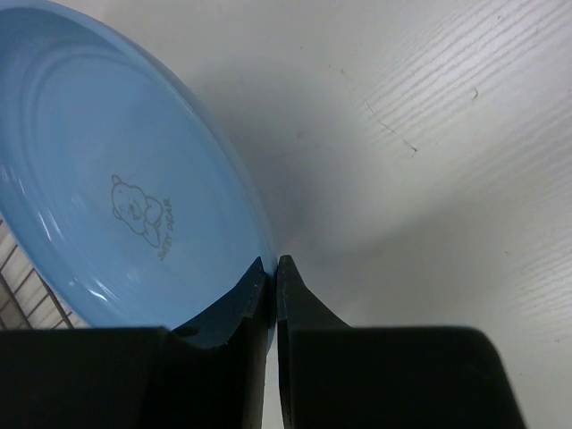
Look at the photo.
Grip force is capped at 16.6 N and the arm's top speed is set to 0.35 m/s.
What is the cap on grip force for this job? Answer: The grip force is capped at 16.6 N.
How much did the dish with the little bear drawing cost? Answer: I can't tell what the dish cost from a photo.
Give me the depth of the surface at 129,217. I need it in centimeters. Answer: 20.7
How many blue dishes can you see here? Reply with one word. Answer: One
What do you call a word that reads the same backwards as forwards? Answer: A palindrome
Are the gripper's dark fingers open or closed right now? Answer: The gripper looks closed, with its fingers nearly together at the edge of the dish.
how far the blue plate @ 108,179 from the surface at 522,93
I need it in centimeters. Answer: 21.5
